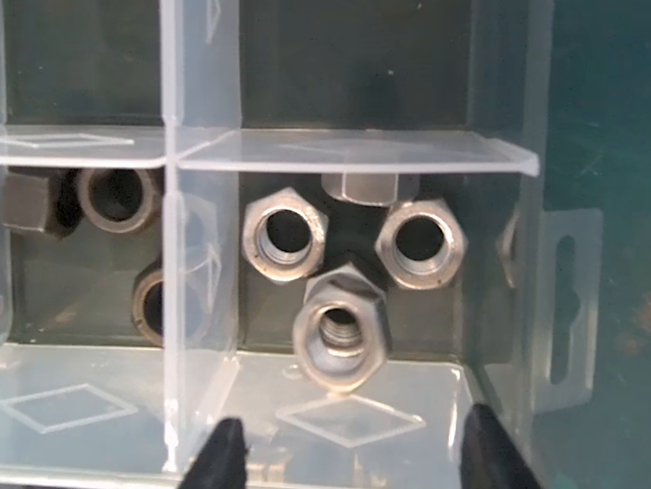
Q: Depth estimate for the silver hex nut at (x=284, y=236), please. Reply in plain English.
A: Seen from the camera, the silver hex nut at (x=284, y=236) lies at a depth of 15.8 cm.
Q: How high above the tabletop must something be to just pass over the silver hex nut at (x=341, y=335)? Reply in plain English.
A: Measured up from the tabletop, the highest point of the silver hex nut at (x=341, y=335) is at 2.2 cm.
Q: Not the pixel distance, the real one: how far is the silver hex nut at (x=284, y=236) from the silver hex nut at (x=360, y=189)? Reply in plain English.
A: A straight line from the silver hex nut at (x=284, y=236) to the silver hex nut at (x=360, y=189) would be 3.4 cm long.
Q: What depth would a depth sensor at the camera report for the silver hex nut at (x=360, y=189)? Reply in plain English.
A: The camera sees the silver hex nut at (x=360, y=189) at a depth of 13.7 cm.
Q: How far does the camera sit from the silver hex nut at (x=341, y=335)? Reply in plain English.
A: Judging by eye, the silver hex nut at (x=341, y=335) is 14.7 cm from the camera.
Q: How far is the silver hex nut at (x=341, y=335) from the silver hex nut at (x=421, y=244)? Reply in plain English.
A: The direct distance between the silver hex nut at (x=341, y=335) and the silver hex nut at (x=421, y=244) works out to 3.4 cm.
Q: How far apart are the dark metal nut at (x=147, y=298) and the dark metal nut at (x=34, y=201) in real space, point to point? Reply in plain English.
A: The distance from the dark metal nut at (x=147, y=298) to the dark metal nut at (x=34, y=201) is 4.0 cm.
